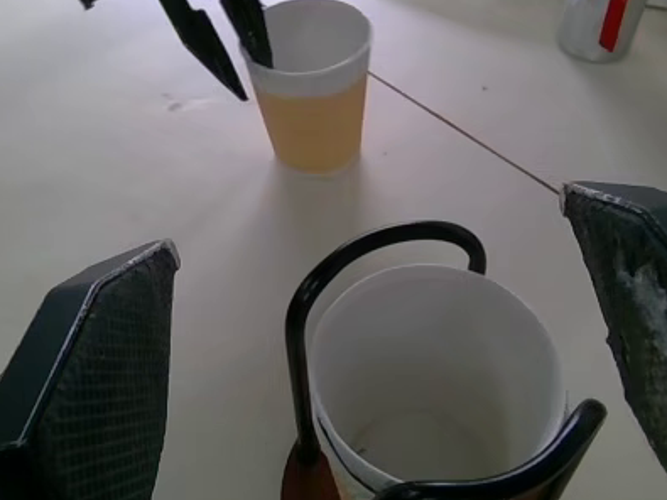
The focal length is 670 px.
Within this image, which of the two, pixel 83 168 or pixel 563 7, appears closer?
pixel 83 168

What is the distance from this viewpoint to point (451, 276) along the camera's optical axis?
0.208 m

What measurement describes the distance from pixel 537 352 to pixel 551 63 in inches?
12.61

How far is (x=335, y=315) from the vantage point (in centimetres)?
20.2

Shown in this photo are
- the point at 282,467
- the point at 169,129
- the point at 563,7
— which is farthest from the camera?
the point at 563,7

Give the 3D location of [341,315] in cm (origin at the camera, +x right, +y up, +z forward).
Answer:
(0.3, -2.0, 20.6)

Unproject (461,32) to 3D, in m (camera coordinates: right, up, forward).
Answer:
(0.095, 0.161, 0.485)

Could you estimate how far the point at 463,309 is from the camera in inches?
8.53

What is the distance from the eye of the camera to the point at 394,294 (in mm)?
215

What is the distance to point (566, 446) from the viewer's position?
0.164 metres

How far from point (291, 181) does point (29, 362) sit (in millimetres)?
320

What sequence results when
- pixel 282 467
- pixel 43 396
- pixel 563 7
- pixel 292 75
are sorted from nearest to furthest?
pixel 43 396, pixel 282 467, pixel 292 75, pixel 563 7

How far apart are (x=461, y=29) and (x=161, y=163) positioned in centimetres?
24.7

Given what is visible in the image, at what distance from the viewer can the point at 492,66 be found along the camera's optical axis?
45.7 centimetres

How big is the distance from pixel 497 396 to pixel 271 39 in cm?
23.1

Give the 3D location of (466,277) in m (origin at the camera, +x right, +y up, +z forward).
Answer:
(0.041, -0.008, 0.206)

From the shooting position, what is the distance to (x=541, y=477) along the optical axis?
6.35 inches

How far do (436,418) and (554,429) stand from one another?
9.3 centimetres

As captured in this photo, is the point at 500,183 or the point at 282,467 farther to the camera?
the point at 500,183

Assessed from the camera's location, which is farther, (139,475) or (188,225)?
(188,225)

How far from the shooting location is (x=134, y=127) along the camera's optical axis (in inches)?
16.51

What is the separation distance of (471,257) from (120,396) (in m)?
0.166

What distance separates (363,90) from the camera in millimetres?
364
